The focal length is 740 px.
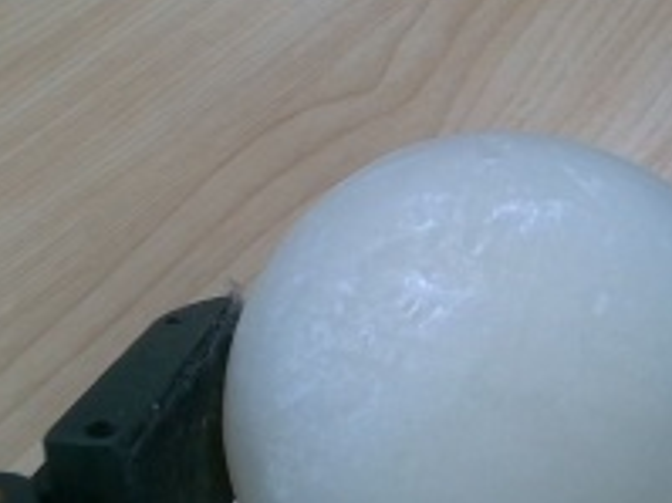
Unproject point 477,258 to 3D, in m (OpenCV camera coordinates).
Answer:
(0.014, 0.001, 0.073)

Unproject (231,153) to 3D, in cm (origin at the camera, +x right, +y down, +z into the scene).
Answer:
(-2.9, -2.7, 21.3)

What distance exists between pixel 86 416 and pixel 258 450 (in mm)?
17

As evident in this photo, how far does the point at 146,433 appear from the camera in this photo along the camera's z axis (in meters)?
0.07

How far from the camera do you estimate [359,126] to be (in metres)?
0.21

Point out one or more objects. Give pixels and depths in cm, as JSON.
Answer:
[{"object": "white ball", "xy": [511, 416], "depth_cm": 6.8}]

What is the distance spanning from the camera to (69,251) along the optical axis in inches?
8.13

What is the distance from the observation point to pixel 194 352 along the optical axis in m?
0.08

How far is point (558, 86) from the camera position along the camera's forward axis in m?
0.21

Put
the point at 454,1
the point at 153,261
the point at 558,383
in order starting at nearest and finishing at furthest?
1. the point at 558,383
2. the point at 153,261
3. the point at 454,1

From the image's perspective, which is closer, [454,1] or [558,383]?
[558,383]

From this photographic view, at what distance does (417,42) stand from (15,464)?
15.7cm

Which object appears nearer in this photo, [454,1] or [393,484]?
[393,484]

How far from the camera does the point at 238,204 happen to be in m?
0.20

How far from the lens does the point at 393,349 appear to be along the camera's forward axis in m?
0.07

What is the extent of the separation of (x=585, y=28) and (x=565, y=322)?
0.17 m

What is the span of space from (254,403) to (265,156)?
140mm

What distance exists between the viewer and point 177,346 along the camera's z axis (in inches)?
3.36
